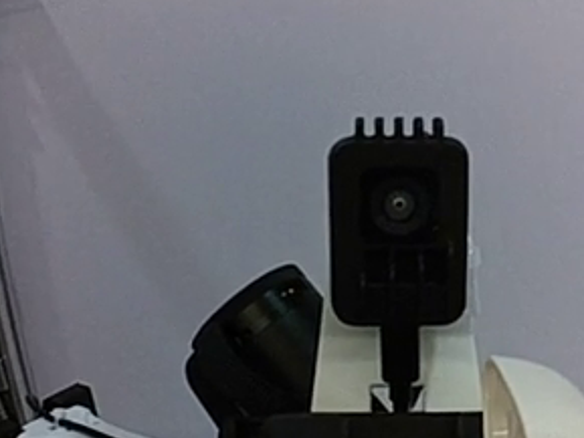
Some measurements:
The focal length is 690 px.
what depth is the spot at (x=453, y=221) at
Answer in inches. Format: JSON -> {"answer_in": 6.7}
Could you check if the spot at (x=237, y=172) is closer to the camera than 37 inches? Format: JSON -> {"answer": true}
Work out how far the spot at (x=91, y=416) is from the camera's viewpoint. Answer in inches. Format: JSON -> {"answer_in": 16.4}
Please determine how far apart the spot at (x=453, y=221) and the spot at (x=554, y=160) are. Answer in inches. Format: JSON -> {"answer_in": 14.1}
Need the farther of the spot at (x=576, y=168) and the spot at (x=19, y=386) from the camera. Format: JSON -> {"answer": "spot at (x=19, y=386)"}
